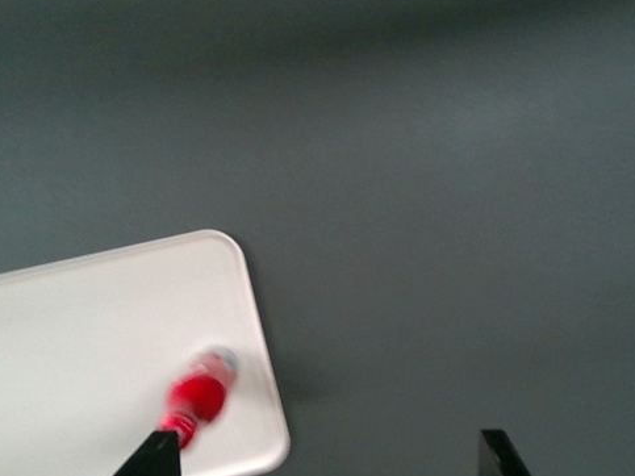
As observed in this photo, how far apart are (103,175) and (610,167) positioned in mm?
561

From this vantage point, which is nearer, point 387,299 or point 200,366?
point 200,366

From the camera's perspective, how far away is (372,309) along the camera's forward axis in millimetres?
554

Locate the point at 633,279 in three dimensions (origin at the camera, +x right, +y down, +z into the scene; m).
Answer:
(0.378, 0.049, 0.575)

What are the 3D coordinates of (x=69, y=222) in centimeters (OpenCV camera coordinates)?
(-25.0, -1.5, 53.2)

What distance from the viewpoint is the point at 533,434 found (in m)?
0.569

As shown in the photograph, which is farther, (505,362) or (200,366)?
(505,362)

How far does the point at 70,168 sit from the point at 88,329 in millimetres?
164

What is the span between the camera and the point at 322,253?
0.550 meters

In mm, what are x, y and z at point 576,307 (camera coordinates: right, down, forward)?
(305, 81, 571)

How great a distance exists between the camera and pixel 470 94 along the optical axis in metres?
0.559

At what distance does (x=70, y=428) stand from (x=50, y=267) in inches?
6.61

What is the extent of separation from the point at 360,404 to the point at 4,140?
1.494 feet

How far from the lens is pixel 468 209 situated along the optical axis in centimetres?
56.0

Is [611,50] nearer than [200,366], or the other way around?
[200,366]

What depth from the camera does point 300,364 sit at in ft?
1.803

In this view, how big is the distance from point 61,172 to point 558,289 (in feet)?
1.815

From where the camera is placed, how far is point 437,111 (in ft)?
1.827

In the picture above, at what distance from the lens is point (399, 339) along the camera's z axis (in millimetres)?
556

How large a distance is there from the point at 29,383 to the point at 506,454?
54.5 cm

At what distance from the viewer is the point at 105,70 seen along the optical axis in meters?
0.533
